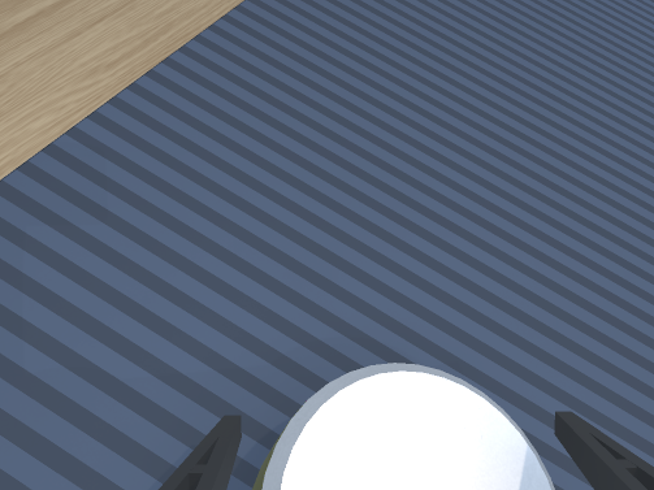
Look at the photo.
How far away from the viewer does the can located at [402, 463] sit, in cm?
14.9 centimeters
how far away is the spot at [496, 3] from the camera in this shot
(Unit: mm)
363 millimeters
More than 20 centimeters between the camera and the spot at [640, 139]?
Yes
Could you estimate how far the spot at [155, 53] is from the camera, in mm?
1248 millimeters
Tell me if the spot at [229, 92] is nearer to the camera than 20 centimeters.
No
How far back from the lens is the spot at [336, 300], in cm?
21.2 centimeters
